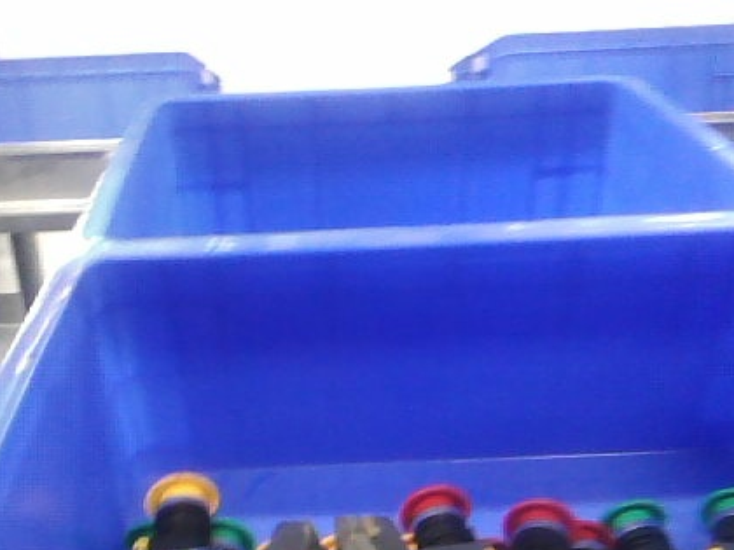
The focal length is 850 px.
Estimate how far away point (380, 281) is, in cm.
48.1
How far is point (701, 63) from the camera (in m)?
1.452
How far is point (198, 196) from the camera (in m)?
0.781
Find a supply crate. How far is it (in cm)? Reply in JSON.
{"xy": [582, 149], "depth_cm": 76.9}
